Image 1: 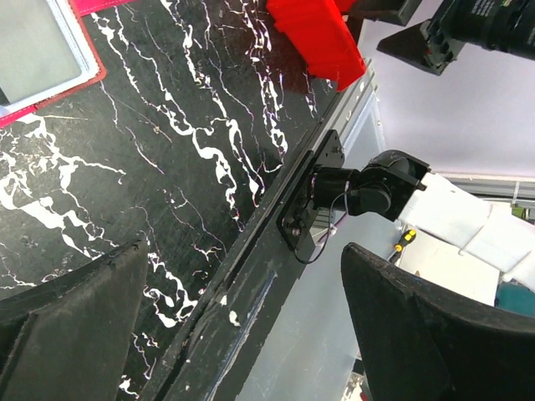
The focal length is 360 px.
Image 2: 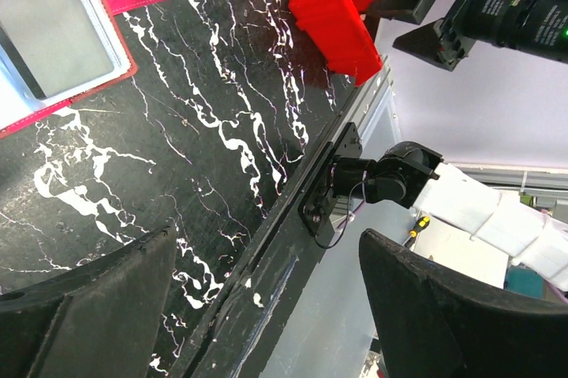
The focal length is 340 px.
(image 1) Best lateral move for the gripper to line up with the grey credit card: left.
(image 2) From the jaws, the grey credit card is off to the left as seen in the photo.
